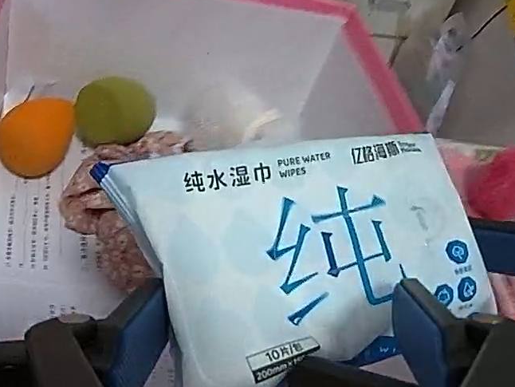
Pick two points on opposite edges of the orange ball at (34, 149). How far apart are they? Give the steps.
Real span ≈ 4.4 cm
Endpoints: (34, 97), (34, 178)
Apparent span = 178 - 97 = 81 px
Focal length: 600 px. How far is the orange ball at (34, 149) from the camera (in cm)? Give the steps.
Depth = focal length * real span / apparent span = 600 * 4.4 / 81 = 32.6 cm
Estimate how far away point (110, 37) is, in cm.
32.8
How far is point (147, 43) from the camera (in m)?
0.34
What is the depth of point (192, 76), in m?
0.36
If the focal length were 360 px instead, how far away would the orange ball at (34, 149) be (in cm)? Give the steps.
Depth = focal length * real span / apparent span = 360 * 4.4 / 81 = 19.6 cm
